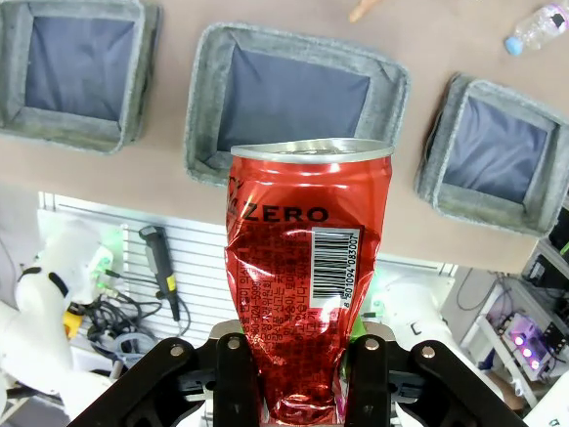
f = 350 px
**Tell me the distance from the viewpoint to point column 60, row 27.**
434 millimetres

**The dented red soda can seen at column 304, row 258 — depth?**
96 millimetres

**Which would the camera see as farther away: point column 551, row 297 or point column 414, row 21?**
point column 551, row 297

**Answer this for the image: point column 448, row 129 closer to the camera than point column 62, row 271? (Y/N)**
Y

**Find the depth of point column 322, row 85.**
504 millimetres

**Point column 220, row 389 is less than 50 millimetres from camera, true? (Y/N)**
N

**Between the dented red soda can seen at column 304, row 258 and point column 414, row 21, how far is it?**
517 millimetres

